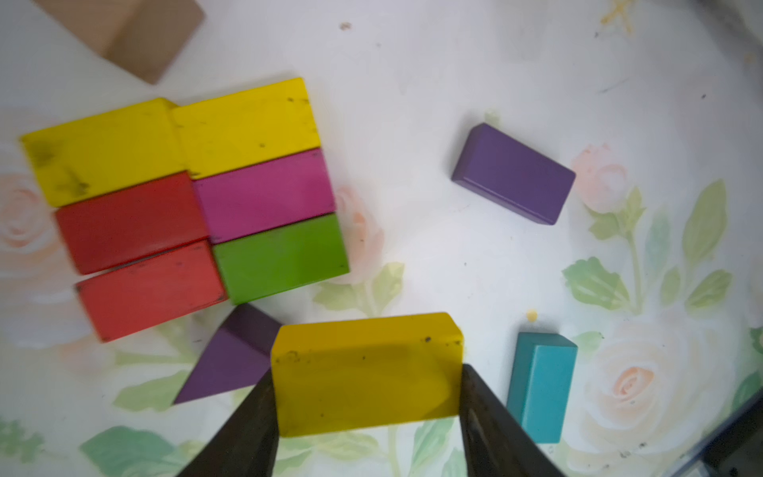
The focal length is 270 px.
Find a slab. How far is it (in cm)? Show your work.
Pixel: (502, 169)
Edge pixels: (463, 149), (565, 200)
Size in the image = sqrt((565 - 463)^2 + (200 - 149)^2) = 114 px
Actual size: about 6.3 cm
Distance from the camera = focal length * actual size / size in the image = 270 * 6.3 / 114 = 14.9 cm
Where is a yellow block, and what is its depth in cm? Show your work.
Pixel: (361, 373)
Edge pixels: (274, 382), (461, 366)
Size in the image = sqrt((461 - 274)^2 + (382 - 366)^2) = 188 px
Actual size: about 6.0 cm
Distance from the camera = focal length * actual size / size in the image = 270 * 6.0 / 188 = 8.6 cm
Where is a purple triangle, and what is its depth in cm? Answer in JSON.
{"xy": [234, 361], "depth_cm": 12.1}
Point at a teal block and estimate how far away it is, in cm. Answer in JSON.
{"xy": [547, 353], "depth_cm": 15.7}
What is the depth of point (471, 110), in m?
0.150
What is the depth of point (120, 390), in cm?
14.4
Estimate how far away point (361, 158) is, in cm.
14.5
